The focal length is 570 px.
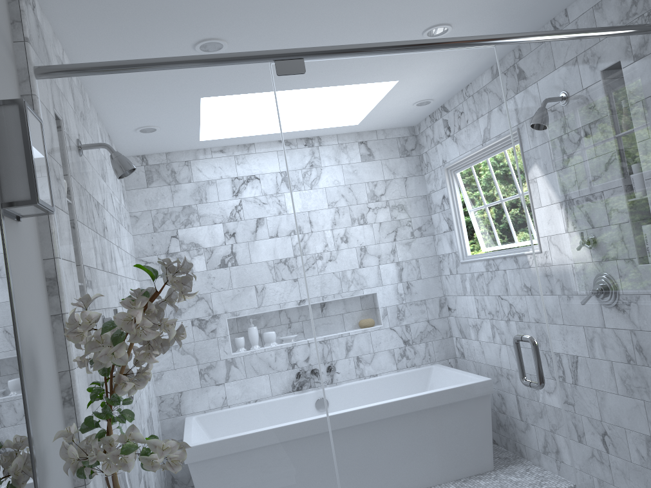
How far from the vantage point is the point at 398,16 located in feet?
8.18

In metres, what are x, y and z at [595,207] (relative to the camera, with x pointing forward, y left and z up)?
(5.17, -2.45, 0.33)

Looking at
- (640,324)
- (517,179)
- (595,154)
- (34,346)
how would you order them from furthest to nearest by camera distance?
(517,179) > (595,154) > (640,324) > (34,346)

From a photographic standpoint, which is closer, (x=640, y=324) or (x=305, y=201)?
(x=640, y=324)

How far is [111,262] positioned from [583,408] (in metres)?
4.30

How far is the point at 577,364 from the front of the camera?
4658 mm

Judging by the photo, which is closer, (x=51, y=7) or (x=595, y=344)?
(x=51, y=7)

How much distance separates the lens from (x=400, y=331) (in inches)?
231

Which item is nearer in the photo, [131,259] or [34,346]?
[34,346]

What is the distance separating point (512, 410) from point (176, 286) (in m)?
4.47

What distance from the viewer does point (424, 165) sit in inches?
271

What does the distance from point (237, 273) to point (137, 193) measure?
5.39ft

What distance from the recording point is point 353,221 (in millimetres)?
6510

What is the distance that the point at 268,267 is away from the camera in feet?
20.5

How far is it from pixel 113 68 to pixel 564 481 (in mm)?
4420

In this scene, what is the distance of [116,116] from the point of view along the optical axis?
638 cm

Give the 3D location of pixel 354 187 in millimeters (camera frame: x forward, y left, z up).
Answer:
(6725, -341, 664)

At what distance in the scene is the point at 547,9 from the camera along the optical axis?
2.69 meters

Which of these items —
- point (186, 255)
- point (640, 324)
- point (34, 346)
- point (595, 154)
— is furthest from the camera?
point (186, 255)

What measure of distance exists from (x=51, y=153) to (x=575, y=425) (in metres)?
5.03

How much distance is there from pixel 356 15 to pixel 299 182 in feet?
14.3

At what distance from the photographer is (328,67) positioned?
620 centimetres

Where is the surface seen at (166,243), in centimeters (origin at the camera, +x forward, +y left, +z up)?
(647, 180, 0)
